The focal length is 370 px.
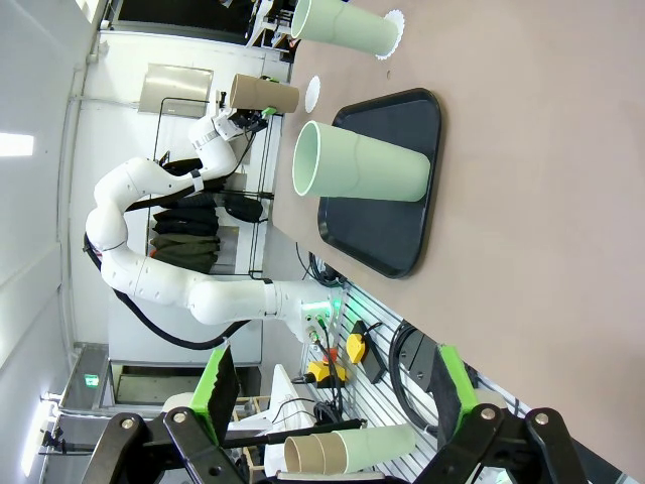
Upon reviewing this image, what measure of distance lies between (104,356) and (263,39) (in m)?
4.355

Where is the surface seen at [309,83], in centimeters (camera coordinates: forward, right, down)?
(89.2, -3.5, -44.4)

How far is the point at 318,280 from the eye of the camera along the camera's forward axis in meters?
1.012

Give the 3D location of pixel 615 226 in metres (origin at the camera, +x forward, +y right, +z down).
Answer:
(0.224, 0.231, -0.021)

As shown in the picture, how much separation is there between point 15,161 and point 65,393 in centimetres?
241.8

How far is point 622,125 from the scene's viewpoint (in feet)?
0.692

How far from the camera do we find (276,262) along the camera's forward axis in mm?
4056

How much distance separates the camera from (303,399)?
105.0 cm

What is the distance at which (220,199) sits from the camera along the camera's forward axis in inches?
158.89

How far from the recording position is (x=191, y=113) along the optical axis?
3814mm

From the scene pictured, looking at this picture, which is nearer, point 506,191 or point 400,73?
point 506,191

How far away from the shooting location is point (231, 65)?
3816 mm

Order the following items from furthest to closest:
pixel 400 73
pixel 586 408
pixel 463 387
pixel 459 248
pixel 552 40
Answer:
1. pixel 400 73
2. pixel 459 248
3. pixel 552 40
4. pixel 586 408
5. pixel 463 387

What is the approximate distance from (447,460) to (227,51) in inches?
179.36

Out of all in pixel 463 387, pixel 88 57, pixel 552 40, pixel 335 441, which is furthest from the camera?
pixel 88 57

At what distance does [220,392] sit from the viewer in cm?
12.3

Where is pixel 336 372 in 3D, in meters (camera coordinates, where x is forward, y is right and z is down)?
(0.919, 0.033, 0.312)

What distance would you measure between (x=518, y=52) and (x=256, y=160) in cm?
412.1

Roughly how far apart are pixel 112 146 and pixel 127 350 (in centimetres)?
235.6

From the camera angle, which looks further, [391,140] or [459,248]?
[391,140]

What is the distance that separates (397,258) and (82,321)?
478.7 cm

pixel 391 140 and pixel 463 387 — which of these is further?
pixel 391 140

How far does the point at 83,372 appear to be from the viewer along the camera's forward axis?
384.8cm
